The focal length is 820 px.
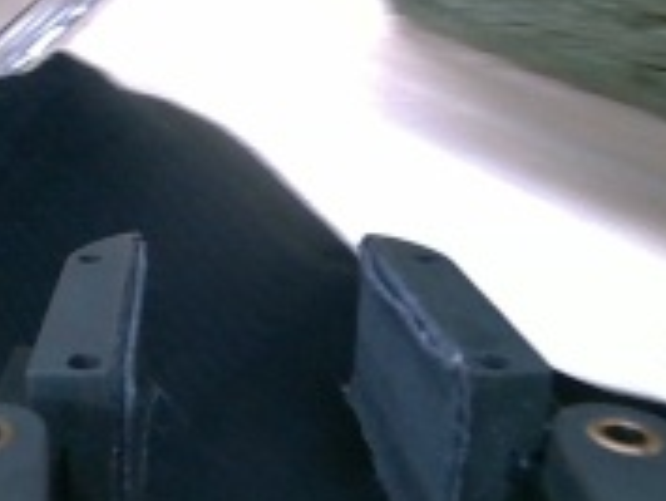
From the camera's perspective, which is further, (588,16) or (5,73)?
(5,73)

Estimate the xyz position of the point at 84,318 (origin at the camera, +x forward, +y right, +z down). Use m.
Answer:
(0.078, -0.024, 0.007)

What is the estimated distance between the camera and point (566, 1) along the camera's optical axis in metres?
0.163

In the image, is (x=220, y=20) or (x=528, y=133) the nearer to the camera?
(x=528, y=133)

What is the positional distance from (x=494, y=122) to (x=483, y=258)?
33 millimetres

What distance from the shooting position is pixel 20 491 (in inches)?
2.23

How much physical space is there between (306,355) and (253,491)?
0.093ft

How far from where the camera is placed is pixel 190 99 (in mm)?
203

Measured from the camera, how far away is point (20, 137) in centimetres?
19.1

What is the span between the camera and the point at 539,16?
0.558 ft

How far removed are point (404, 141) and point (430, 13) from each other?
32 mm

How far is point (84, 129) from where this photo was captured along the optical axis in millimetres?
190

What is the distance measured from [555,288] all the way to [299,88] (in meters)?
0.077

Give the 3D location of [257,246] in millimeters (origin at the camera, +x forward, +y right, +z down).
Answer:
(165, -16, -1)

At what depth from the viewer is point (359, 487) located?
119 millimetres

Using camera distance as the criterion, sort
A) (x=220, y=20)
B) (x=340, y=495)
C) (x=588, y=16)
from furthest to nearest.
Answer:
(x=220, y=20), (x=588, y=16), (x=340, y=495)

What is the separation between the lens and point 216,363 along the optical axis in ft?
0.482
